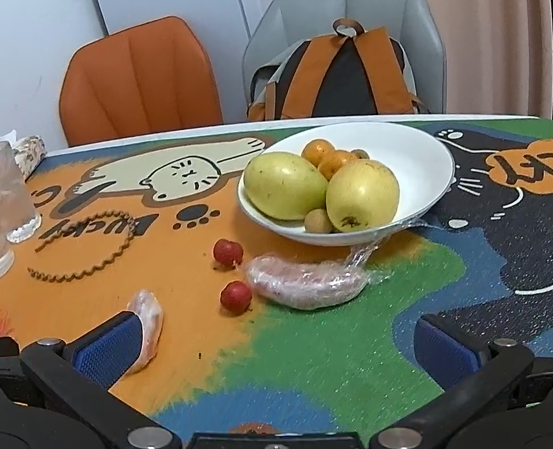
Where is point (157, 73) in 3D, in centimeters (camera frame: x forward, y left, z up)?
(116.2, 35.1, 44.3)

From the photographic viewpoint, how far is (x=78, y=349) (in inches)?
3.76

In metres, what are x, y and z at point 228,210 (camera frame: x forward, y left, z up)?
(0.459, 0.052, 0.015)

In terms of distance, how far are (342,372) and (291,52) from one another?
799 millimetres

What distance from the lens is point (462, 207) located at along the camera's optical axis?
14.77 inches

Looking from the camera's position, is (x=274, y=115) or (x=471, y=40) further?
(x=471, y=40)

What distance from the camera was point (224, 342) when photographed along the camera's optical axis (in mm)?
311

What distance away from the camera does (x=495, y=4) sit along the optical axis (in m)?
1.260

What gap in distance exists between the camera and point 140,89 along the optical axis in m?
1.191

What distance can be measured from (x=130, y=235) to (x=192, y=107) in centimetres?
80.2

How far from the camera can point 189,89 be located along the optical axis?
115.1 centimetres

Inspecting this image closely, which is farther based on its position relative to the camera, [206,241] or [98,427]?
[206,241]

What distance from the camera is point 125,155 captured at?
67.1cm

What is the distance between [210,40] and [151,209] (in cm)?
86.4

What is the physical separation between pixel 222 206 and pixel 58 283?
20.4cm

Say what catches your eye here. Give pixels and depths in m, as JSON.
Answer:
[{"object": "backpack", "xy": [338, 78], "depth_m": 0.806}, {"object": "small brown fruit", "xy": [316, 220], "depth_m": 0.359}, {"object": "white bowl", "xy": [429, 163], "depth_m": 0.394}]

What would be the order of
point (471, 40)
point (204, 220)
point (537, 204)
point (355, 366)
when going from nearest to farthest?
point (355, 366), point (537, 204), point (204, 220), point (471, 40)

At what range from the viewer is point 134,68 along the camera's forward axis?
1172 millimetres
